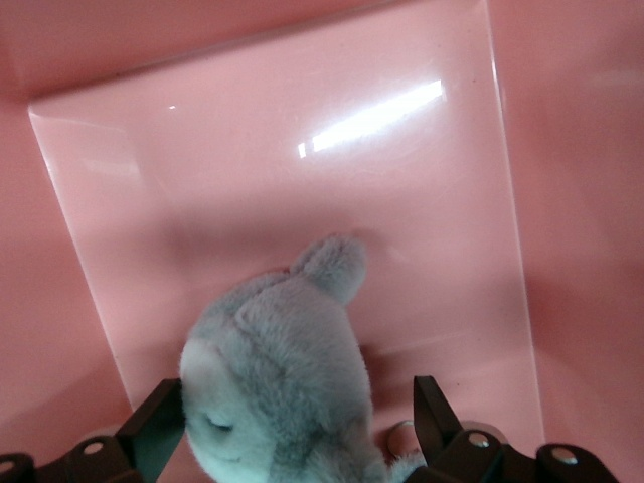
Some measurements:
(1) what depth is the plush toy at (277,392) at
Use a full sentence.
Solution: Looking through the camera, the plush toy at (277,392) is about 127 millimetres away.
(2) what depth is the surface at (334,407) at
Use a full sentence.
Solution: Looking through the camera, the surface at (334,407) is about 127 millimetres away.
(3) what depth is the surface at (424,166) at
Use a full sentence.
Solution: Looking through the camera, the surface at (424,166) is about 183 millimetres away.
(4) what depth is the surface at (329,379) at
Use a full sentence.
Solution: Looking through the camera, the surface at (329,379) is about 131 millimetres away.
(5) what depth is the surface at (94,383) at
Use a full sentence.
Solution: Looking through the camera, the surface at (94,383) is about 197 millimetres away.
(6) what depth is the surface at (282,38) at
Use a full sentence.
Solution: Looking through the camera, the surface at (282,38) is about 173 millimetres away.
